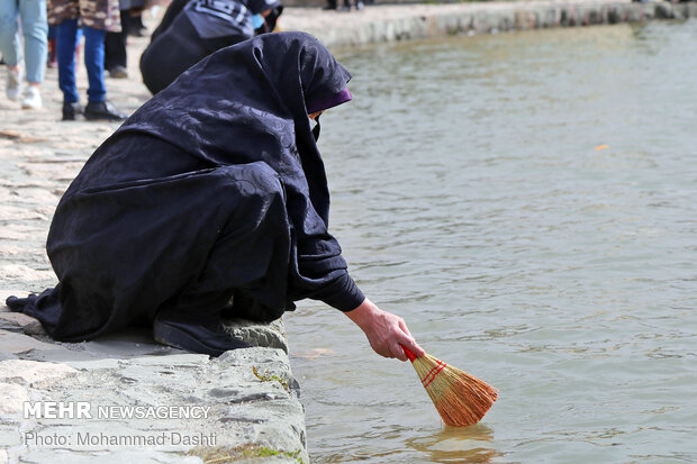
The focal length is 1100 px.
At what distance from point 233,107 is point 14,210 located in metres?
2.17

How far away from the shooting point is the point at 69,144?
685cm

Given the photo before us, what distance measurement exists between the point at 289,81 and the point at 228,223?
52cm

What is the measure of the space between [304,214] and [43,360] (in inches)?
33.1

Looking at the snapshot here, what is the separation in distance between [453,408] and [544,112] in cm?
713

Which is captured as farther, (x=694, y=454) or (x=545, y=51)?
(x=545, y=51)

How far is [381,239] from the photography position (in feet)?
19.8

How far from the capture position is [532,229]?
19.7ft

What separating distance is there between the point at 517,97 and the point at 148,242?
861 centimetres

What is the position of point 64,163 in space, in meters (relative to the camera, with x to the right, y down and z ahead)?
(-1.61, -0.39, 6.25)

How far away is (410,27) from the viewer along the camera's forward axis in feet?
61.5

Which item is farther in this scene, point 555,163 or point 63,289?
point 555,163

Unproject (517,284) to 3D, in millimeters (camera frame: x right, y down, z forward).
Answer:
(773, 241, 5039)

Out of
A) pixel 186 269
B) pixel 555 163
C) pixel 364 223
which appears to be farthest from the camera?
pixel 555 163

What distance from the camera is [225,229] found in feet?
10.3

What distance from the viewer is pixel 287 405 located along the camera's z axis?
2.80 m

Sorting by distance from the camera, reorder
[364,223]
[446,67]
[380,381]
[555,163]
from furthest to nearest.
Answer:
[446,67] > [555,163] > [364,223] > [380,381]

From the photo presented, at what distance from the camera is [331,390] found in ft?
12.8

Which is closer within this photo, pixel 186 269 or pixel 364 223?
pixel 186 269

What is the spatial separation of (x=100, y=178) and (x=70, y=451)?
3.42 feet

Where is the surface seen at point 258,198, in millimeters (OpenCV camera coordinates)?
(-254, -95, 3100)

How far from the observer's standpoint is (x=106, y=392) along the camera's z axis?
9.29 ft
